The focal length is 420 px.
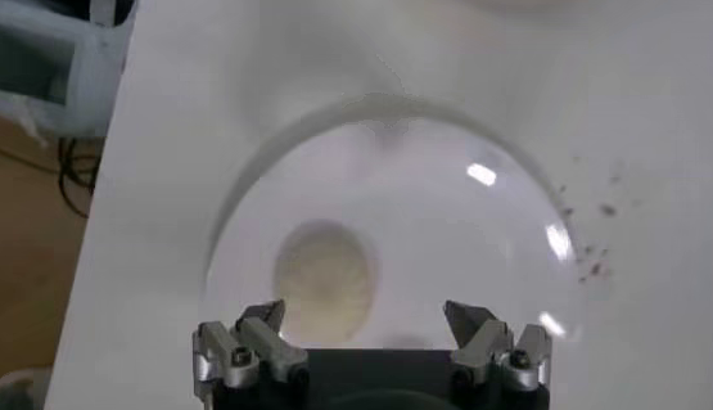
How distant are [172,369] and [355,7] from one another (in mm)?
342

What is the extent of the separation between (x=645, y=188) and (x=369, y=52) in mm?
291

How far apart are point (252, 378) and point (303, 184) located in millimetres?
211

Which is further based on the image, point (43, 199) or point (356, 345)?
point (43, 199)

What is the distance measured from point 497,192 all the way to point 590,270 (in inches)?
4.87

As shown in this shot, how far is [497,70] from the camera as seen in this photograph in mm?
383

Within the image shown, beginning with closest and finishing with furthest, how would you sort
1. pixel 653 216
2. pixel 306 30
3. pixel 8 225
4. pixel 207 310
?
1. pixel 207 310
2. pixel 306 30
3. pixel 653 216
4. pixel 8 225

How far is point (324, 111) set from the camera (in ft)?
1.180

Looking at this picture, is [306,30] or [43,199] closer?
[306,30]

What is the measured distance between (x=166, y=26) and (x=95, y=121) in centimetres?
59.7

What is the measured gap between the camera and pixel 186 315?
1.119 feet

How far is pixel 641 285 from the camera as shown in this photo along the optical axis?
40.2 centimetres

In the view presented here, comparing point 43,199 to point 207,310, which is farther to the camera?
point 43,199

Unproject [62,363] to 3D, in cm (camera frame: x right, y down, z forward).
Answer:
(-23.5, 12.6, 32.6)

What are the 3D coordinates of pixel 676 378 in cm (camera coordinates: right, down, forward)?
(30.7, 16.6, 40.6)

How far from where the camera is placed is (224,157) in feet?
1.138

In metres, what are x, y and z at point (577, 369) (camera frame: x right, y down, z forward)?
(0.205, 0.153, 0.392)

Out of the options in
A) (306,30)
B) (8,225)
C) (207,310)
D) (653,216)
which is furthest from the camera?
(8,225)

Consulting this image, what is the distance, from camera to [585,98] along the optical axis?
395 mm

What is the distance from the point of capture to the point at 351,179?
0.350m

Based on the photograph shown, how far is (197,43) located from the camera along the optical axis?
34.5 cm

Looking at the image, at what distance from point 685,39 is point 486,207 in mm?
264

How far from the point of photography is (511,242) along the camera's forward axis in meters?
0.373
